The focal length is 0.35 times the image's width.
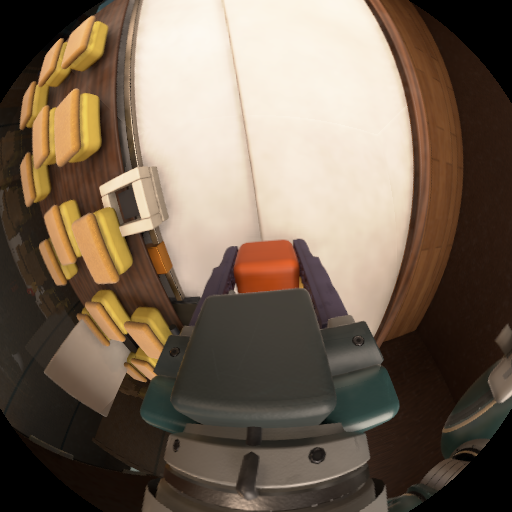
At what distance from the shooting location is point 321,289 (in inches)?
3.67

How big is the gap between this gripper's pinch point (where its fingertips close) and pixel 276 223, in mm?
126

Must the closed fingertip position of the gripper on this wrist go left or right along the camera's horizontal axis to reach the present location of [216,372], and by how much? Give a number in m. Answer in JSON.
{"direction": "left", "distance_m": 0.017}

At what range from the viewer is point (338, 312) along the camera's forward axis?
7.6 centimetres

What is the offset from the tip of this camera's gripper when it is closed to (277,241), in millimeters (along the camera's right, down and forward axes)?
(9, -8, -12)

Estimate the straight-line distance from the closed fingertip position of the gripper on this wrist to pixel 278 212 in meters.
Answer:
0.126

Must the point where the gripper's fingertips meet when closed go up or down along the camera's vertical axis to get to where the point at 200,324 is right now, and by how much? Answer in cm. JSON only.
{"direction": "down", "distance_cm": 2.2}

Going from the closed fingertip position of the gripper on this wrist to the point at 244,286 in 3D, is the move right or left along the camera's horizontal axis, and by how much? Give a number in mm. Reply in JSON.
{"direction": "left", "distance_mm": 18}

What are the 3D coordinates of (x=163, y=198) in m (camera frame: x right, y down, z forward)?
(-0.163, -0.102, 0.277)

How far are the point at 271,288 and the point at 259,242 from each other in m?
0.046

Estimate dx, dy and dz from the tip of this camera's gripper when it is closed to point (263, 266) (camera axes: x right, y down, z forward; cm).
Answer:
(-0.4, 1.3, -4.2)

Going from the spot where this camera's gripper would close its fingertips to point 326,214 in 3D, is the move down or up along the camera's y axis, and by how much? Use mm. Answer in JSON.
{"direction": "up", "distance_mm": 62}

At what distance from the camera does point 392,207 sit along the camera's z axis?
0.837ft

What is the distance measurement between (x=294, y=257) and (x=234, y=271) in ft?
0.149

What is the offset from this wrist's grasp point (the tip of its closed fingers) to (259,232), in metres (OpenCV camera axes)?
(-0.003, -0.035, 0.139)

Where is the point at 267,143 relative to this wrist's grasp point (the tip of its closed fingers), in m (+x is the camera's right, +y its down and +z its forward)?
(0.007, -0.158, 0.057)

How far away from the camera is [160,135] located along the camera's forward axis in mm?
227

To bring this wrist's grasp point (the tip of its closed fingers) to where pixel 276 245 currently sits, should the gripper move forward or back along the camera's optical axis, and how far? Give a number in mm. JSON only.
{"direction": "back", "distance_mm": 19}

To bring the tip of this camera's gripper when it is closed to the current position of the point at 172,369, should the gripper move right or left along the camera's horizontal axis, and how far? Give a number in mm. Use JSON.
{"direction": "left", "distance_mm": 39}
